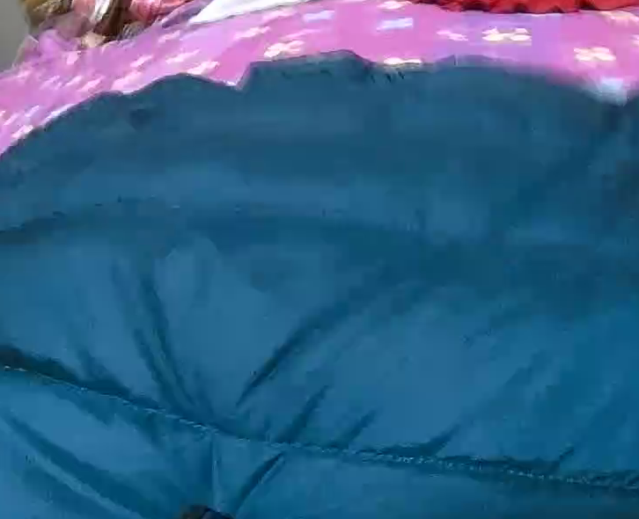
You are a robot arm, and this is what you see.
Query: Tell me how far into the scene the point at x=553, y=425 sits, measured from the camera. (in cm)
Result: 10.1 cm
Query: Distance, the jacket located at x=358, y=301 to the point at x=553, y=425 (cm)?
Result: 5.2 cm
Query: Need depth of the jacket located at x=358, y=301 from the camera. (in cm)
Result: 12.6 cm
